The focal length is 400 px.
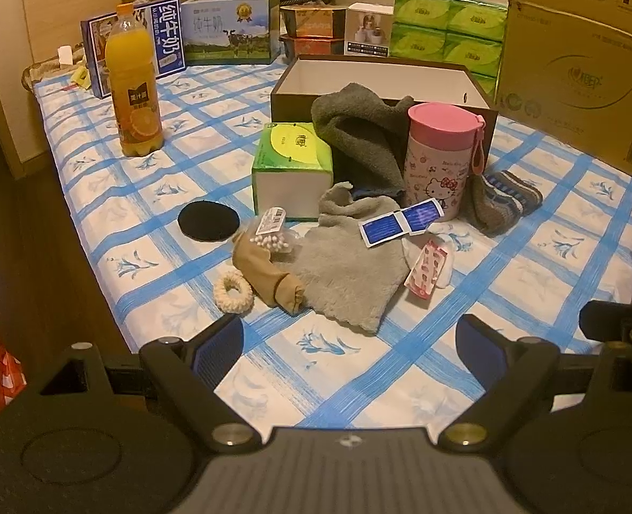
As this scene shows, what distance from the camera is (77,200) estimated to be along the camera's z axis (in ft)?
1.861

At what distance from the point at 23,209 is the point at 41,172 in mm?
278

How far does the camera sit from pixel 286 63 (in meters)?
1.046

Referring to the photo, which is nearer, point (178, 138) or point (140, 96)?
point (140, 96)

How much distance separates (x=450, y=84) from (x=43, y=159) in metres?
1.835

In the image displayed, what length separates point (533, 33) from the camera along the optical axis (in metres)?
0.620

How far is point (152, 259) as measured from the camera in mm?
464

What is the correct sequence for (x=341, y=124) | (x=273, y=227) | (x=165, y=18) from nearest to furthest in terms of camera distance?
(x=273, y=227), (x=341, y=124), (x=165, y=18)

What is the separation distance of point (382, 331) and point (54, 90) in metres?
1.239

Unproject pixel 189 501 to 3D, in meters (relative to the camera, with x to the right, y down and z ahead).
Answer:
(-0.019, 0.035, 0.047)

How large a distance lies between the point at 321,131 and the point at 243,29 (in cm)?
69.9

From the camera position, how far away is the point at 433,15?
0.742 meters

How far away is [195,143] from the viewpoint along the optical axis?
682mm

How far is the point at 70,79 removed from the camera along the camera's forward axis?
3.448 feet

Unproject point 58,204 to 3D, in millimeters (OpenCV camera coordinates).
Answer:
(-1105, -195, 1438)

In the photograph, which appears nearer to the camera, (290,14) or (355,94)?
(355,94)

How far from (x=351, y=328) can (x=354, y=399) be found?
0.081 m

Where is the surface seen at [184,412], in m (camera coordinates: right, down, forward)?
(-0.026, 0.030, 0.071)

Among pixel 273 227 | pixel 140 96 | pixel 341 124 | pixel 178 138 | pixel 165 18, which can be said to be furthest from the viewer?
pixel 165 18

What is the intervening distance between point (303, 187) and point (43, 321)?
1.047m

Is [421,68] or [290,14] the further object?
[290,14]

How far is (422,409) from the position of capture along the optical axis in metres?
0.320

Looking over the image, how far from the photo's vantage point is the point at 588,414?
0.186 feet
